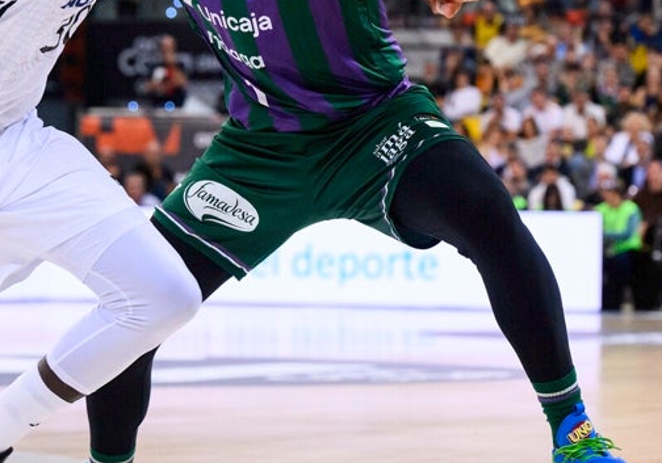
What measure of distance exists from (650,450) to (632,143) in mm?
13818

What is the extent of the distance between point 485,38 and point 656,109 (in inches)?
95.2

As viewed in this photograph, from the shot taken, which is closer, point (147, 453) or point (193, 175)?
point (193, 175)

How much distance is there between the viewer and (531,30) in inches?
911

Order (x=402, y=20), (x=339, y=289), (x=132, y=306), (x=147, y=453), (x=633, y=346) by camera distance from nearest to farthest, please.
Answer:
1. (x=132, y=306)
2. (x=147, y=453)
3. (x=633, y=346)
4. (x=339, y=289)
5. (x=402, y=20)

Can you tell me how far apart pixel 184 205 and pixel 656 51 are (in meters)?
17.6

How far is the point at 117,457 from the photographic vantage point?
5.35m

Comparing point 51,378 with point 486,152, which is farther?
point 486,152

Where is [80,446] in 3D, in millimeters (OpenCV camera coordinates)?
(-915, 787, 7474)

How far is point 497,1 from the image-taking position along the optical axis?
23.5 metres

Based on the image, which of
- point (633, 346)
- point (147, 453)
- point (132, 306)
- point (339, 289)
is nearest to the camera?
point (132, 306)

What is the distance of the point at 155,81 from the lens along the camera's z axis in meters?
23.7

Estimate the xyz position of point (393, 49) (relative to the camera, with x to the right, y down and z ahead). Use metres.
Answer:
(0.17, -0.50, 5.56)

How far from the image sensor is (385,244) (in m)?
19.4

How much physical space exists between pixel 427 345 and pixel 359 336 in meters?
1.02

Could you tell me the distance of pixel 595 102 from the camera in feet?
73.9

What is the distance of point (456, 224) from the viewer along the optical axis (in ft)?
17.0

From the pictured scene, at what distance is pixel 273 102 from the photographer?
5527 mm

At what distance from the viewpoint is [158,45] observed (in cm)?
2567

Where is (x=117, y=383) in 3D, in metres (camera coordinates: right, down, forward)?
(-0.56, 0.40, 5.38)

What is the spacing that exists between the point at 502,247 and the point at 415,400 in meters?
4.59

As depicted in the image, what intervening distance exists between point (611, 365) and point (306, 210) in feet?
23.2

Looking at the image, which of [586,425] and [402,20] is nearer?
[586,425]
